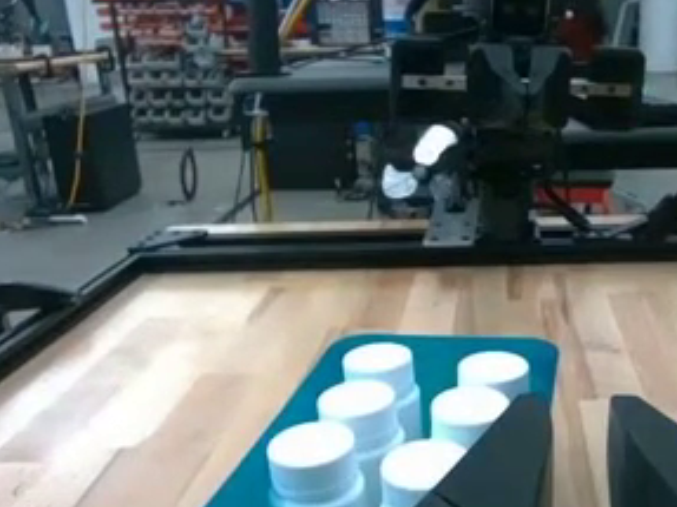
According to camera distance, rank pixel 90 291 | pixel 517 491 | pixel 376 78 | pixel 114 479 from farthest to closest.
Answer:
pixel 376 78
pixel 90 291
pixel 114 479
pixel 517 491

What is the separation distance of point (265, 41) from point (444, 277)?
614 millimetres

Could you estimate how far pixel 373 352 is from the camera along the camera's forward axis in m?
0.413

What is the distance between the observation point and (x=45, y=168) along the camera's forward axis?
13.174 feet

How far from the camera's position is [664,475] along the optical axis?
0.239 ft

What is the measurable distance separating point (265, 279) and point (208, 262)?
7.0cm

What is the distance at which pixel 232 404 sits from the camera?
0.534 metres

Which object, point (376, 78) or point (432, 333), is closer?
point (432, 333)

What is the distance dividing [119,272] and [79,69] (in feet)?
11.832

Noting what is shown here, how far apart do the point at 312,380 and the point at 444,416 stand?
99 mm

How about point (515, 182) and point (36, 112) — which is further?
point (36, 112)

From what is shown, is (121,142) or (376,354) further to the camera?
(121,142)

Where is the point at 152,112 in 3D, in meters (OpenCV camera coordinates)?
(-1.059, -0.830, 4.927)

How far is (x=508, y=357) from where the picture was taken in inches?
15.30

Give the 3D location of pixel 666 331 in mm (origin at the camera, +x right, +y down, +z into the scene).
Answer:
(254, 60, 558)

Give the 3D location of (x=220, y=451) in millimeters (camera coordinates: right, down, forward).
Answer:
(-68, 119, 478)

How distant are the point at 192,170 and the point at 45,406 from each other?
12.905 feet

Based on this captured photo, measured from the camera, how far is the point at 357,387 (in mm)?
378

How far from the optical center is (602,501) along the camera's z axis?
38.4 centimetres

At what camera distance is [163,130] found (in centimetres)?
496.5

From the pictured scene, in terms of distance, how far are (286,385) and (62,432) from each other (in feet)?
0.457

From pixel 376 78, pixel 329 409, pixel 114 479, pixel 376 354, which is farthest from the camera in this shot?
pixel 376 78

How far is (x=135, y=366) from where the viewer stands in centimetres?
60.1
